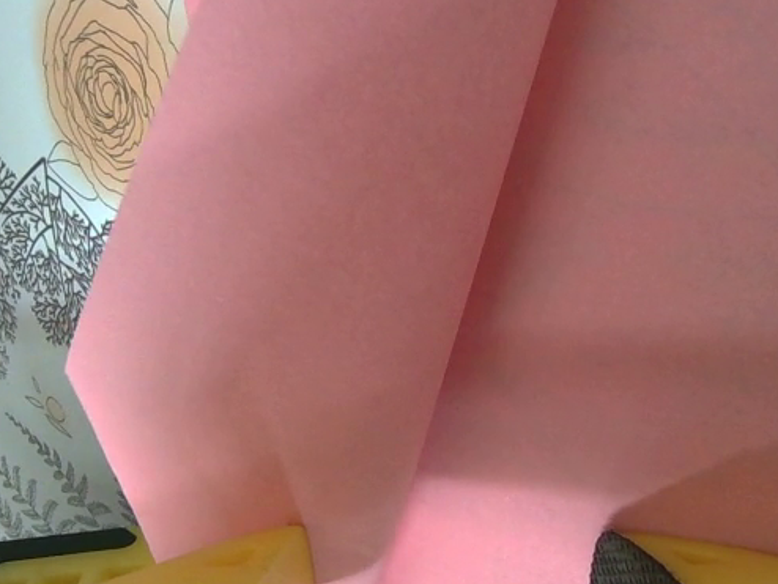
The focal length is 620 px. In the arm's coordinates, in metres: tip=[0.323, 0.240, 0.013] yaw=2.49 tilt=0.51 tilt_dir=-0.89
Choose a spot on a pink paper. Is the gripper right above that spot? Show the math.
Pink paper: at (649, 372)
Where the gripper would land: (489, 527)
Error right in the picture: about 0.023 m
Error up in the picture: about 0.031 m
Picture right, in the arm's axes = (cos(yaw), sin(yaw)) = (cos(2.49), sin(2.49)) = (-0.795, 0.606)
Picture up, in the arm's axes = (-sin(yaw), cos(yaw)) = (-0.606, -0.795)
Move = error right * picture right + error up * picture up = 0.023 * (-0.795, 0.606) + 0.031 * (-0.606, -0.795) = (-0.037, -0.011) m
Target = tip + move = (0.323, 0.240) + (-0.037, -0.011) = (0.286, 0.229) m
Distance to move = sqrt((-0.037)^2 + (-0.011)^2) = 0.039 m
Lined up (within 0.02 m)? 0.039 >= 0.02, so no
